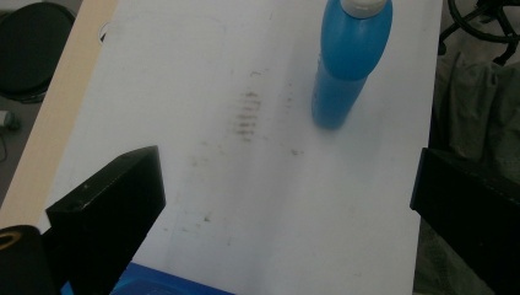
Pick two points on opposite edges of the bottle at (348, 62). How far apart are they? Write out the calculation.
Physical size: about 4.4 cm
Opposite edges: (320, 59), (374, 66)
Size in pixels = sqrt((374 - 320)^2 + (66 - 59)^2) = 54 px
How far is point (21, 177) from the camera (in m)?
0.41
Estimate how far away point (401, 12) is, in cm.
37.9
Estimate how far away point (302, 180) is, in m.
0.35
